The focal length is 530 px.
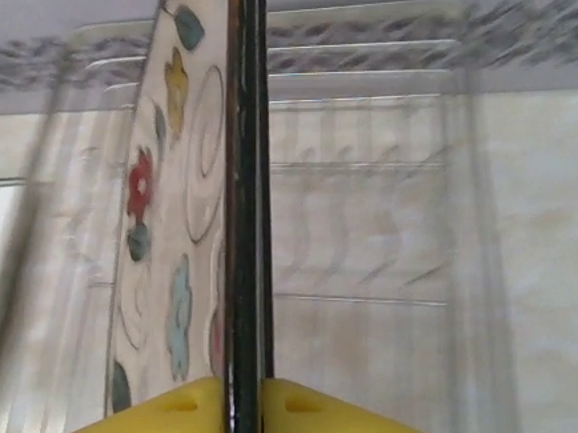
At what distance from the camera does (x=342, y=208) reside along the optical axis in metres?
0.438

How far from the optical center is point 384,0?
0.367 meters

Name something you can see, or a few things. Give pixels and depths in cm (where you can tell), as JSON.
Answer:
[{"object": "blurred rack", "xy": [370, 228], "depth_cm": 42.9}, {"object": "flowered plate", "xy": [168, 243]}]

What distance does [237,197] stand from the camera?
0.232ft

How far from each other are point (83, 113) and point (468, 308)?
39.3cm

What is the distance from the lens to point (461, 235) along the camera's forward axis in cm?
41.9

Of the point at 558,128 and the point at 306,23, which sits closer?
the point at 306,23

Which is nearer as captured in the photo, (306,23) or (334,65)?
(306,23)

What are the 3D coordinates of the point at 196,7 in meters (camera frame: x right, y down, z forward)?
(-0.025, -0.057, 0.140)

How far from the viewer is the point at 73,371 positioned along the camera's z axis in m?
0.416

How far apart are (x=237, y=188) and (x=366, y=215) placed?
0.369m

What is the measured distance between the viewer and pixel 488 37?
399mm

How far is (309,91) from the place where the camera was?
458 mm

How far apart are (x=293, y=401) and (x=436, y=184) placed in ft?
1.235

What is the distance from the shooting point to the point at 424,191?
0.435 meters

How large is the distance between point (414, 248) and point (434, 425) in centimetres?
12.8

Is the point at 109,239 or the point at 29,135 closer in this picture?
the point at 109,239

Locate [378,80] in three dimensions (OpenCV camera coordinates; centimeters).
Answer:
(7.4, -11.4, 44.5)
